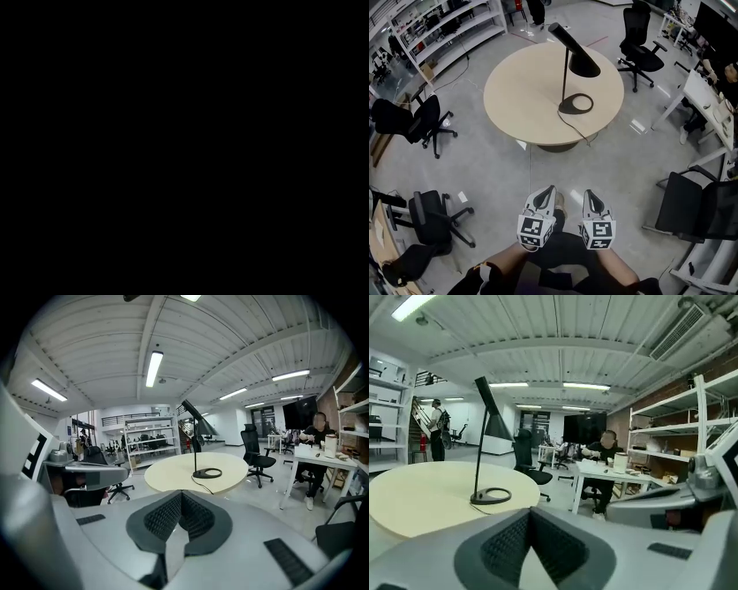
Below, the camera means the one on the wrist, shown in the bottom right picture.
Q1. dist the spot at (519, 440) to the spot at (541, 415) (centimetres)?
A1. Just about 344.2 centimetres.

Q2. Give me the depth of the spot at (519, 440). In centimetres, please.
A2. Around 207.1 centimetres.

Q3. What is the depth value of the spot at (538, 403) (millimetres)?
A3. Maybe 5218 millimetres.

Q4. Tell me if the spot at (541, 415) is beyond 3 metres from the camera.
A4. yes

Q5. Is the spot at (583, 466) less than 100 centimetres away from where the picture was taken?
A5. no

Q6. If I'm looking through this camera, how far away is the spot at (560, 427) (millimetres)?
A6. Its depth is about 5344 millimetres.

